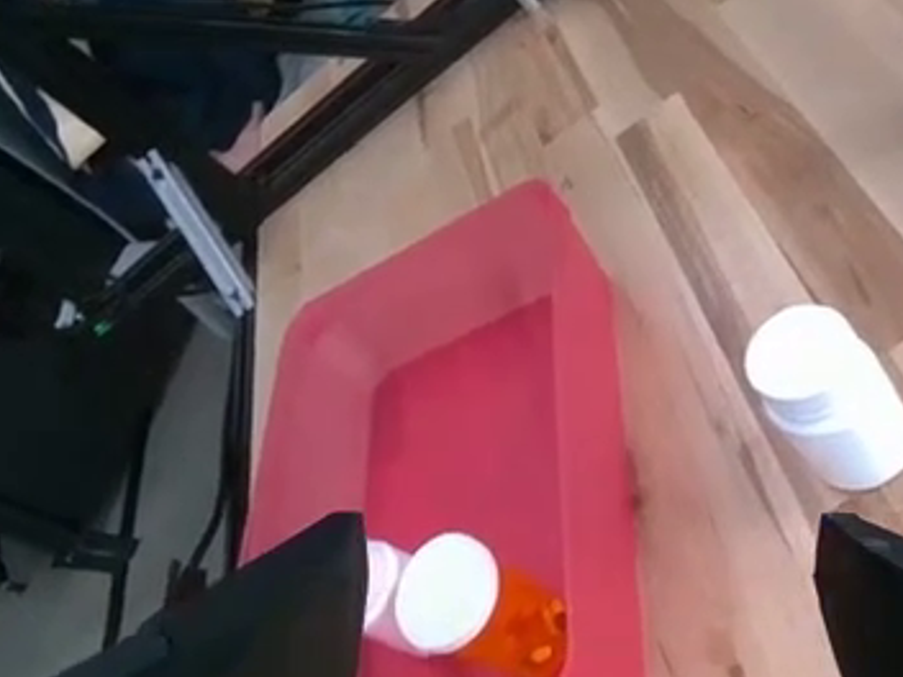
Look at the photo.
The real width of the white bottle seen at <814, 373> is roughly 4 cm.
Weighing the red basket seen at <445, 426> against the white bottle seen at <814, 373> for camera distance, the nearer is the white bottle.
